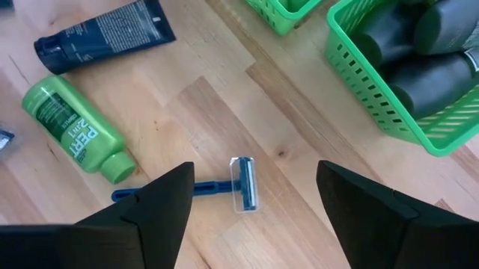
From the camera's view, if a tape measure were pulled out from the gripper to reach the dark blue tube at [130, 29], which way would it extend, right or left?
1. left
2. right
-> 1.
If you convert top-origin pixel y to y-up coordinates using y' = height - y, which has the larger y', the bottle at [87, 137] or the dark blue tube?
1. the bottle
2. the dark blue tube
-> 2.
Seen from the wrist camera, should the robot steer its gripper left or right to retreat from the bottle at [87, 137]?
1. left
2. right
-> 2.
